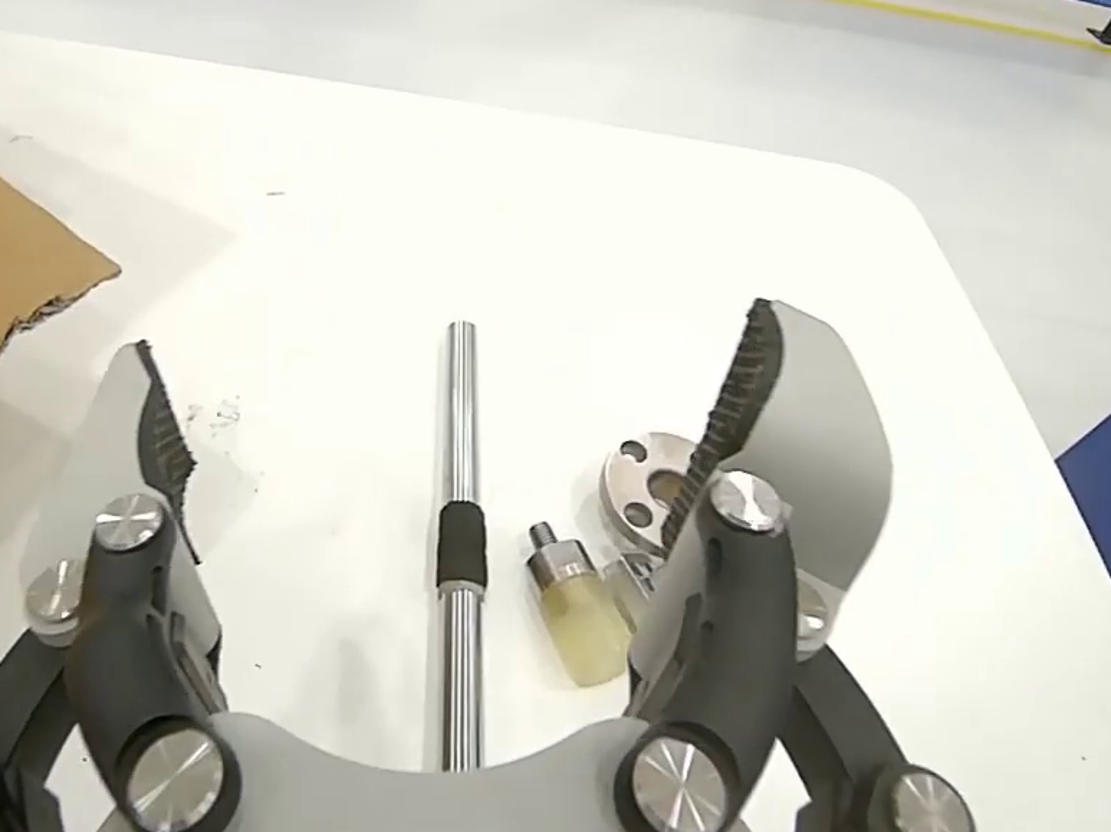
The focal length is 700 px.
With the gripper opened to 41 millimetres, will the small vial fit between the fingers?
yes
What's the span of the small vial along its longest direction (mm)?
62 millimetres
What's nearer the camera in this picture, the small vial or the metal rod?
the small vial
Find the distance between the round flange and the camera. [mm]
285 millimetres
